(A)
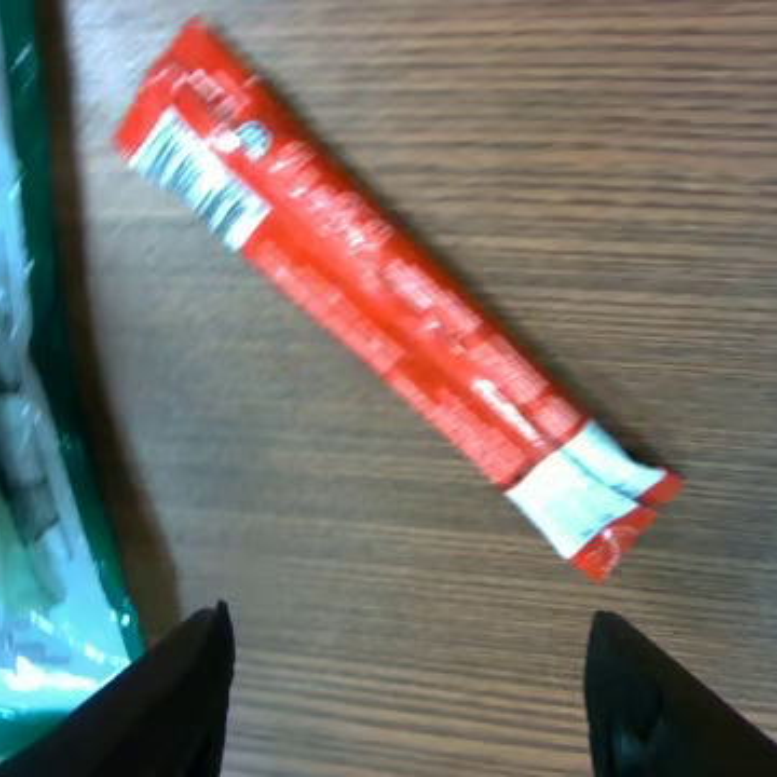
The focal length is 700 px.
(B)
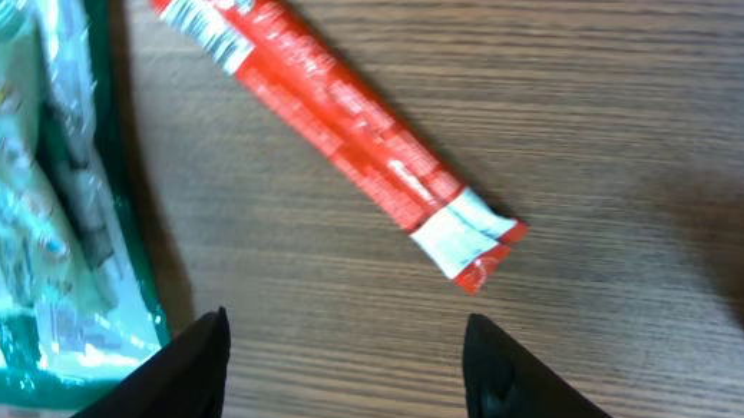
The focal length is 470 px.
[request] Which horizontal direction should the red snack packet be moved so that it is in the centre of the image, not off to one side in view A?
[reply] Right.
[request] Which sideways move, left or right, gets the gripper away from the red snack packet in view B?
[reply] Right.
